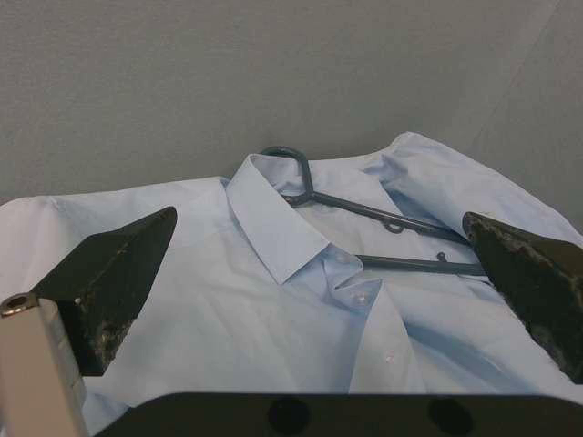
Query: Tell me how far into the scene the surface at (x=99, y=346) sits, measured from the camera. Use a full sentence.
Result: Along the camera's viewing axis, the surface at (x=99, y=346) is 105 millimeters out.
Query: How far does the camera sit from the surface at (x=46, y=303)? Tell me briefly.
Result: The camera depth at the surface at (x=46, y=303) is 96 millimeters.
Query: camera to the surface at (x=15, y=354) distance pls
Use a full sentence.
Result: The surface at (x=15, y=354) lies at roughly 81 millimeters from the camera.
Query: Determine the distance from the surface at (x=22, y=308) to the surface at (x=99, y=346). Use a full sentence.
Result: The direct distance between the surface at (x=22, y=308) and the surface at (x=99, y=346) works out to 25 millimeters.
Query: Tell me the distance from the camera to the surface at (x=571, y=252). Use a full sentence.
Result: The camera is separated from the surface at (x=571, y=252) by 117 millimeters.
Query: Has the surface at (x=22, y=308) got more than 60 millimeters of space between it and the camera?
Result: Yes
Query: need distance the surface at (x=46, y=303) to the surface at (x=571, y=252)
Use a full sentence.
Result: The distance separating the surface at (x=46, y=303) and the surface at (x=571, y=252) is roughly 174 millimeters.
